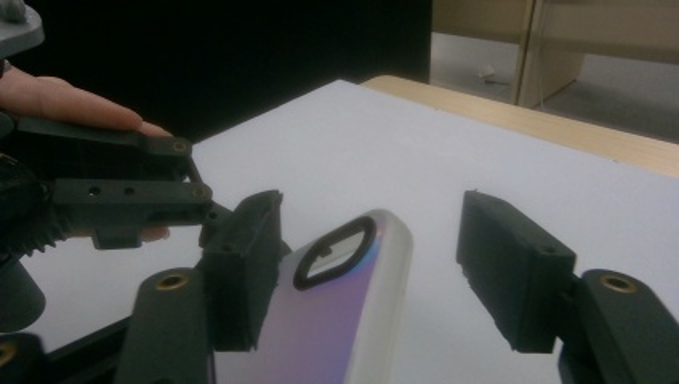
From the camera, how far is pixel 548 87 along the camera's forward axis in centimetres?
170.2

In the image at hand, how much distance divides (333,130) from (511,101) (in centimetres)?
156.0

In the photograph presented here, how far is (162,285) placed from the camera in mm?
64

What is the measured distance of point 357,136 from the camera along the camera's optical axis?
1.352 ft

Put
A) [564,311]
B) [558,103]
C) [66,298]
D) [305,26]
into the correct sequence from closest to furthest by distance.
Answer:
[564,311]
[66,298]
[305,26]
[558,103]

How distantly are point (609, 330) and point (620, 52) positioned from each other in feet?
5.47

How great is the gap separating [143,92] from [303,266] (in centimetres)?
108.9

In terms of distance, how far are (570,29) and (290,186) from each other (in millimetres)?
1516

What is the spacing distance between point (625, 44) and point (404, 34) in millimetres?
793

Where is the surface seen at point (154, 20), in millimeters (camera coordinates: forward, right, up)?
(948, -508, 474)

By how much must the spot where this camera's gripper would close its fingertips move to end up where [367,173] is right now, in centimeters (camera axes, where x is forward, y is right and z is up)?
(23.9, 1.9, 2.5)

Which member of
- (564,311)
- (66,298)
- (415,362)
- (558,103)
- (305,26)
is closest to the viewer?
(564,311)

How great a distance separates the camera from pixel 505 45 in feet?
7.76

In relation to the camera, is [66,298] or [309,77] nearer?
[66,298]

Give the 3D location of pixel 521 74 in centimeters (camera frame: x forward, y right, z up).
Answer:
(157.5, 82.6, 53.7)

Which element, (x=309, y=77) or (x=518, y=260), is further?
(x=309, y=77)

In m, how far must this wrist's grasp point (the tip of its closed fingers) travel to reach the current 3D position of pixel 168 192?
0.07

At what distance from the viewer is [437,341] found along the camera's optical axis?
0.672ft

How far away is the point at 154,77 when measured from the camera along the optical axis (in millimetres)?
999

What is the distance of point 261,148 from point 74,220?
0.31m

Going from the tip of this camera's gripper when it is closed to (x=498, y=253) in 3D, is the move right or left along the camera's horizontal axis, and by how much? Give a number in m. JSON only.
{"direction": "right", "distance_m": 0.027}

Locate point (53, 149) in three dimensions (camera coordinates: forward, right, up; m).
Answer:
(0.116, -0.096, 0.014)

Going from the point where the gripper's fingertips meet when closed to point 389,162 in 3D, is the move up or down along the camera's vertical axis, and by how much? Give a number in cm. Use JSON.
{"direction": "up", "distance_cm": 3.8}

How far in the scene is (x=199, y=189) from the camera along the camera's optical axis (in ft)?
0.45

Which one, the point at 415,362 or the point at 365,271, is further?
the point at 415,362

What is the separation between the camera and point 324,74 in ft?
4.77

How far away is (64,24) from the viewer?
817 millimetres
